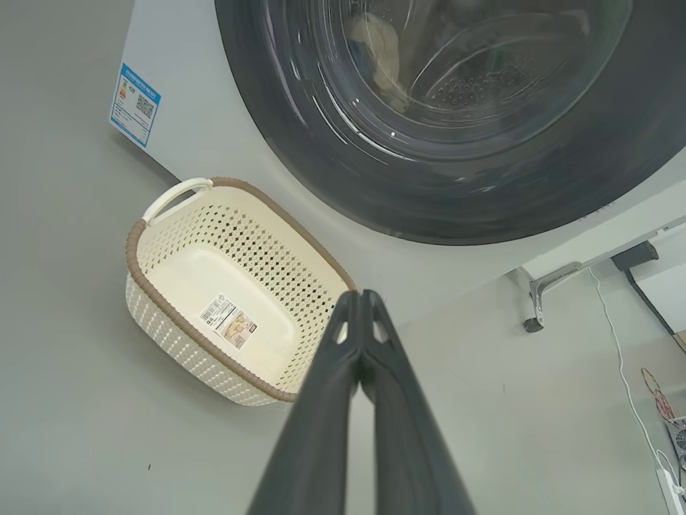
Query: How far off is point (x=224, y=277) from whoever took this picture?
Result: 56.9 cm
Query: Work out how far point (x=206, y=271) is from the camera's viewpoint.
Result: 55.6 cm
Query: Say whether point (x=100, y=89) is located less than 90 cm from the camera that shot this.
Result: yes
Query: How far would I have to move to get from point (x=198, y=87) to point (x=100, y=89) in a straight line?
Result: 28.7 cm
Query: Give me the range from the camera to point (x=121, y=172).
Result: 55.7 cm
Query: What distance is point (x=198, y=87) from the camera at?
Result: 46.0 cm
